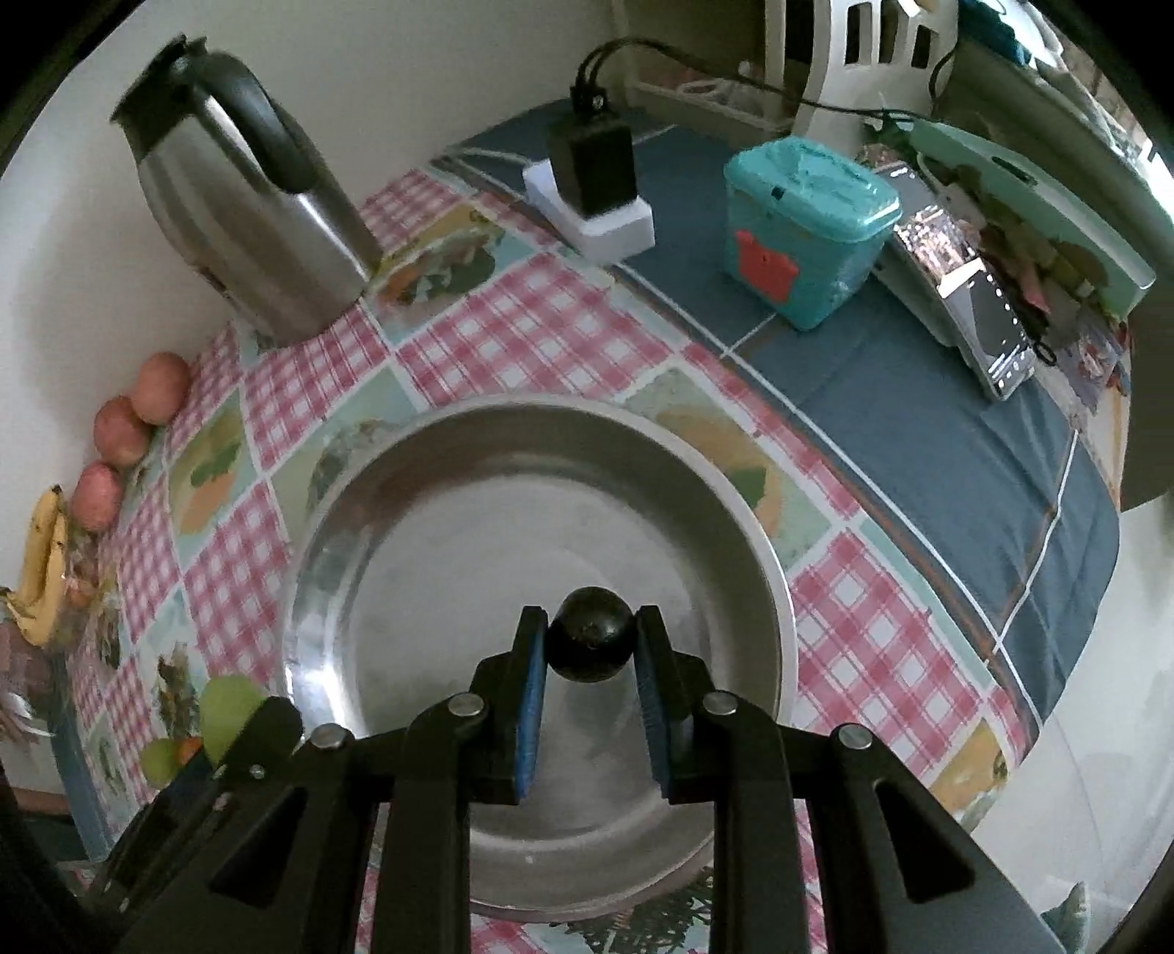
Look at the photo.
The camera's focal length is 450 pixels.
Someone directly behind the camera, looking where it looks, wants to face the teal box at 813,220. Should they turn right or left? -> right
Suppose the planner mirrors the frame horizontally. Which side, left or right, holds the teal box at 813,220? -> left
